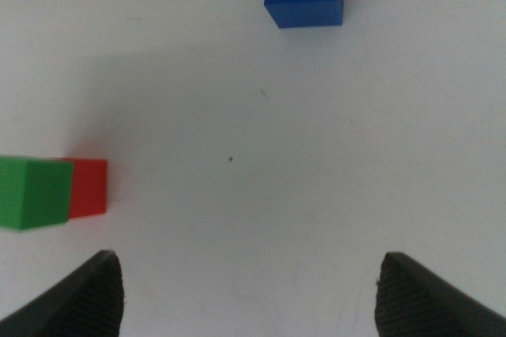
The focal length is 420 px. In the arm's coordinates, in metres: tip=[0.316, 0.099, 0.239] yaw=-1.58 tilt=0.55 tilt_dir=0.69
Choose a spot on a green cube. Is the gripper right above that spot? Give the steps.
Green cube: pixel (22, 183)
Spot straight below the gripper: (340, 226)
Offset right in the picture ≈ -0.186 m
Offset up in the picture ≈ 0.028 m
Picture right, in the arm's axes = (cos(yaw), sin(yaw)) = (cos(-1.58), sin(-1.58)) = (-0.009, -1.000)
Picture up, in the arm's axes = (-sin(yaw), cos(yaw)) = (1.000, -0.009)
Move = offset right · picture right + offset up · picture up = -0.186 · (-0.009, -1.000) + 0.028 · (1.000, -0.009) = (0.030, 0.186) m
Target = tip + move = (0.316, 0.099) + (0.030, 0.186) = (0.346, 0.285) m
Length of the move = √(0.030² + 0.186²) = 0.188 m
Lined up (within 0.02 m)? 0.188 ≥ 0.02, so no
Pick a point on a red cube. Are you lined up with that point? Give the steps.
Red cube: pixel (90, 168)
Spot straight below the gripper: (340, 226)
Offset right in the picture ≈ -0.197 m
Offset up in the picture ≈ 0.042 m
Picture right, in the arm's axes = (cos(yaw), sin(yaw)) = (cos(-1.58), sin(-1.58)) = (-0.009, -1.000)
Picture up, in the arm's axes = (-sin(yaw), cos(yaw)) = (1.000, -0.009)
Move = offset right · picture right + offset up · picture up = -0.197 · (-0.009, -1.000) + 0.042 · (1.000, -0.009) = (0.044, 0.197) m
Target = tip + move = (0.316, 0.099) + (0.044, 0.197) = (0.360, 0.296) m
Length of the move = √(0.044² + 0.197²) = 0.202 m
Lined up (within 0.02 m)? 0.202 ≥ 0.02, so no
